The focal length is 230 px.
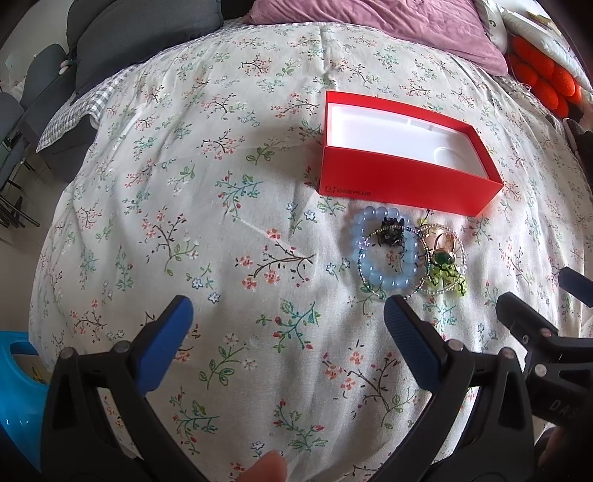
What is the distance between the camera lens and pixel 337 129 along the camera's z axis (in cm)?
18.5

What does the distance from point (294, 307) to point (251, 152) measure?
0.512ft

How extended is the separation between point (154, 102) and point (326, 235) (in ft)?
1.389

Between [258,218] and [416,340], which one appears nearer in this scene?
[416,340]

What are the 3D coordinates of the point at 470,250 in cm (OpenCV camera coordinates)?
(17.8, 1.7, 16.7)

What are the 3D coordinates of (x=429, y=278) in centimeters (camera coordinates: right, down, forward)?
(11.9, 3.8, 16.1)

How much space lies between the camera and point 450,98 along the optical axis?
0.267 m

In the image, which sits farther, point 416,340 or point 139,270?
point 139,270

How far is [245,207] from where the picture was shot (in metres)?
0.197

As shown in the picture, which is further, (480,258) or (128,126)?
(128,126)

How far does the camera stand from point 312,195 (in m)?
0.198

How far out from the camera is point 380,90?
0.273 metres

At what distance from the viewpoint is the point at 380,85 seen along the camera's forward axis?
276 millimetres

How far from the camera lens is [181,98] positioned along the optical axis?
1.073 feet

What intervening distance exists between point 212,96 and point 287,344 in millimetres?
339

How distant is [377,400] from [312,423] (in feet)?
0.160

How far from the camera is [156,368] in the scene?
0.207 feet
